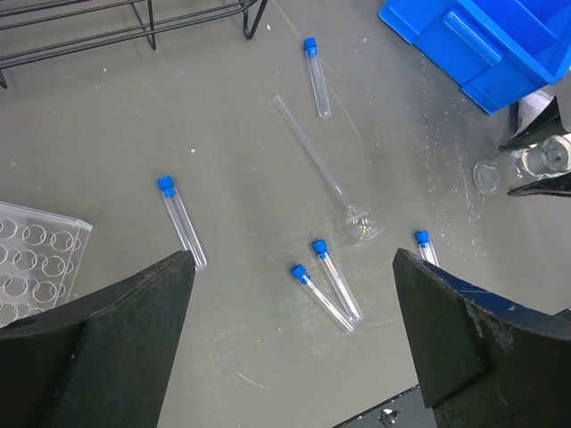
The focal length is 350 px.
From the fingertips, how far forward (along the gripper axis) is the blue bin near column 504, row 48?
27.2 cm.
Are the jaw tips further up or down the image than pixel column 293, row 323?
Up.
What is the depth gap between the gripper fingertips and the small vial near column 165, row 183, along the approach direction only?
13.4 cm.
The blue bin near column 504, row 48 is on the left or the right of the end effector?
Right.
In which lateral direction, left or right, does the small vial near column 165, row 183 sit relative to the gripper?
Left.
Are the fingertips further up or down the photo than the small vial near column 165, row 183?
Down.
